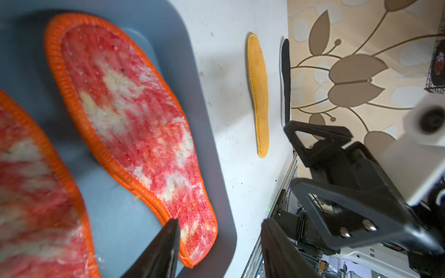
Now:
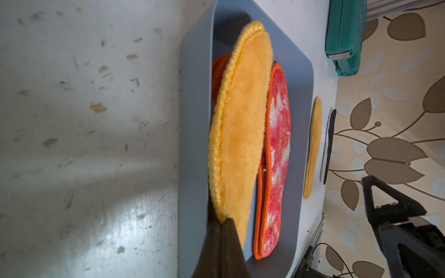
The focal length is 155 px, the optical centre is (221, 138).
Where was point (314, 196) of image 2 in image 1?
[277, 145]
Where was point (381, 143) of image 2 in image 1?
[343, 65]
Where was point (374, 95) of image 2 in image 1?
[332, 5]
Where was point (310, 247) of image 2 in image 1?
[282, 190]
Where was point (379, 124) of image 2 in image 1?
[339, 41]
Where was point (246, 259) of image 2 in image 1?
[175, 275]
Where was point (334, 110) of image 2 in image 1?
[286, 40]
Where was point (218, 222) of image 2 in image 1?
moved
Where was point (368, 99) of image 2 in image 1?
[326, 12]
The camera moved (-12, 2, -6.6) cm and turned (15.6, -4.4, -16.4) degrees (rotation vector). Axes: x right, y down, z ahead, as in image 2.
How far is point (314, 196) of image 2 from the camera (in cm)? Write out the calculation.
Match in image 1: (277, 145)
Lens distortion: small
Corrected for the turn = (277, 145) rotated by (-15.6, 4.4, 16.4) degrees = (284, 209)
Shift in x = 284 - 314 = -30 px
Pixels from centre = 284 - 221 = 63 px
Depth = (focal length * move right - pixels from centre * move ahead) / shift = (155 * (-12) - 63 * (-6.6)) / (-30) = (-1860 - (-415.8)) / (-30) = -1444.2 / (-30) = 48.1 cm
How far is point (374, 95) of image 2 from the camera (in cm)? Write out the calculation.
Match in image 1: (332, 5)
Lens distortion: small, but non-square pixels can throw off triangulation
Estimated depth: about 55.2 cm
